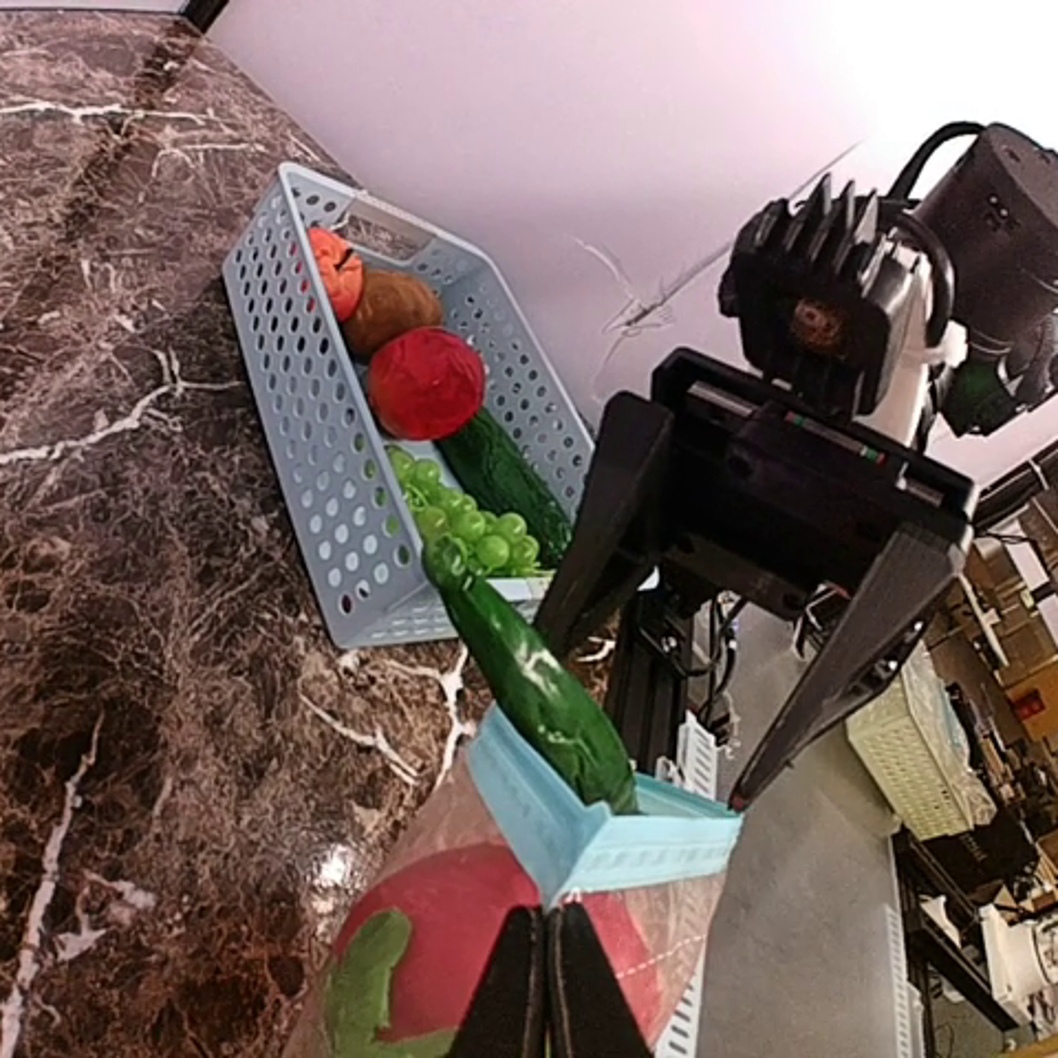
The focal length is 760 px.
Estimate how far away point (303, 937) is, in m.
0.258
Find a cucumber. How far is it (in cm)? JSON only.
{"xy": [483, 457], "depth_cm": 49.7}
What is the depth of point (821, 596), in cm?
23.5
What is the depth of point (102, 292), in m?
0.354
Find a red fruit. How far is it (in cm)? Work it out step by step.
Location: (424, 375)
Edges: (402, 335), (451, 433)
Size in the image = √((451 - 402)² + (433 - 335)²) = 110 px
Actual size ≈ 6.8 cm
Depth = focal length × actual size / size in the image = 760 × 6.8 / 110 = 47.0 cm
